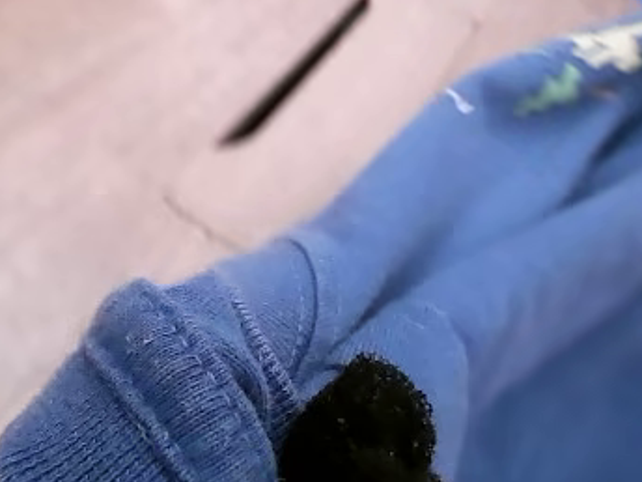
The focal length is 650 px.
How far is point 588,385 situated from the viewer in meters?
0.328

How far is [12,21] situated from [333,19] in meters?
0.208

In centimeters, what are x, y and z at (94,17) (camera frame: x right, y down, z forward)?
(-13.0, -12.7, 34.8)

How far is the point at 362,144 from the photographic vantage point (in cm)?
37.1

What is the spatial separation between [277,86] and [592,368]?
221 mm

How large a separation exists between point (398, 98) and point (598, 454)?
8.72 inches

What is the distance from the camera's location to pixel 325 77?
0.394 m

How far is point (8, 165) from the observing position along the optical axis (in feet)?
0.911

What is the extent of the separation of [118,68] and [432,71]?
214mm

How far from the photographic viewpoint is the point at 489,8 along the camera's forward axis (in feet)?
1.693

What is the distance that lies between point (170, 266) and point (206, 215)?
33mm

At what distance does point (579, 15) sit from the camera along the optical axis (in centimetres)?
56.0

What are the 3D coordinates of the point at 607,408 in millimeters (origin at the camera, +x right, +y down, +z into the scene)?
(132, 76, 324)

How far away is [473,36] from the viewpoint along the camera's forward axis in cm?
48.3

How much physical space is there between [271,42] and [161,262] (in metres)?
0.181

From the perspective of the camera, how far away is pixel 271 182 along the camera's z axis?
0.329 m

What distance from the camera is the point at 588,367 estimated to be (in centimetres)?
33.2

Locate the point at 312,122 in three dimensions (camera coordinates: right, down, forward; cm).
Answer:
(-0.6, -6.8, 36.6)
